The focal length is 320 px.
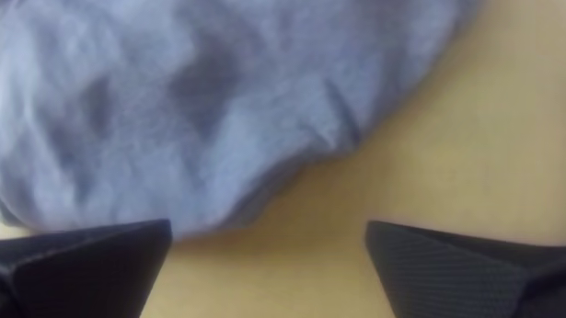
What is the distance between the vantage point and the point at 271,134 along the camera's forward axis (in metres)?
0.153

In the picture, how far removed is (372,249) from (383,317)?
0.091m

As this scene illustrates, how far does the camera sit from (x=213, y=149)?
0.155m

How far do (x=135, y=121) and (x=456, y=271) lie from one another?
6.15 inches

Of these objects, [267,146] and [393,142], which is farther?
[393,142]

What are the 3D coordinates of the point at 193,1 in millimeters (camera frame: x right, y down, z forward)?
(-52, -92, 164)

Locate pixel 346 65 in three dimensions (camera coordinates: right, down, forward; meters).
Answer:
(0.035, -0.051, 0.165)

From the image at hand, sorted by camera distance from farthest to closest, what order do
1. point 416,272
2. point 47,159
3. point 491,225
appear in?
point 491,225, point 47,159, point 416,272

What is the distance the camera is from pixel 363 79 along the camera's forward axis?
0.544 ft

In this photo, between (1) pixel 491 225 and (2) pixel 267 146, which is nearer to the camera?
(2) pixel 267 146

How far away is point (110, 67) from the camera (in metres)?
0.154

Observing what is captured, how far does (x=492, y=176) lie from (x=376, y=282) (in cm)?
10.8

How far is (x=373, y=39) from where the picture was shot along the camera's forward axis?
0.550 ft

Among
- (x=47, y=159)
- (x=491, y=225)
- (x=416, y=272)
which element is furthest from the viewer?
(x=491, y=225)

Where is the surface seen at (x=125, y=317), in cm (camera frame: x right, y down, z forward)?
(-4.4, 4.6, 7.3)

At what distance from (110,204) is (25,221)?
6.6 cm

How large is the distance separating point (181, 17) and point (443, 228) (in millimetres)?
201

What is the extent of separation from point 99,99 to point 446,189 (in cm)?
21.2

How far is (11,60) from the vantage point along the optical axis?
161mm

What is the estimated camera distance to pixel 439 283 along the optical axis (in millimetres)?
66

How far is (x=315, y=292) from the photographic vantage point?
16.6 centimetres

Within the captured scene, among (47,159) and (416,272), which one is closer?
(416,272)

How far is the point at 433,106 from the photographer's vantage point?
185mm
